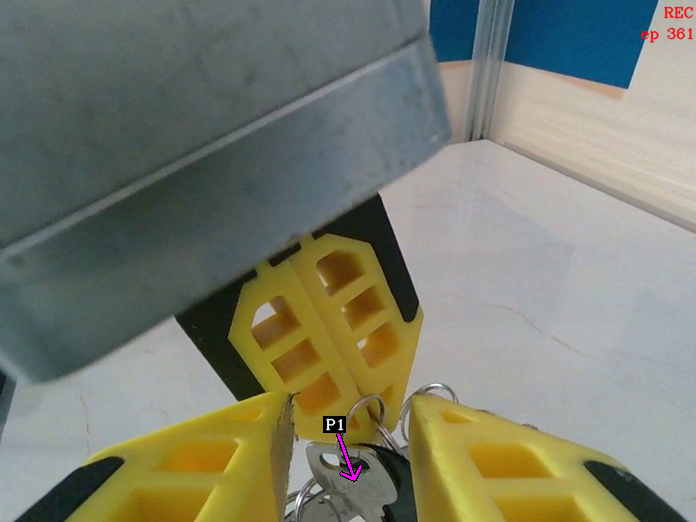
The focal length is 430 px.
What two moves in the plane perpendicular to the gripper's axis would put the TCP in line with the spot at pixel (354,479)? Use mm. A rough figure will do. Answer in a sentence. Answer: The in-plane displacement between the gripper axis and the spot at pixel (354,479) amounts to 1 millimetre right and 33 millimetres down.
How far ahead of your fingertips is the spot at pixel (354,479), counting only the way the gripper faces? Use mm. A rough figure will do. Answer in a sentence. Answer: The gripper's remaining advance to be level with the spot at pixel (354,479) is 8 millimetres.
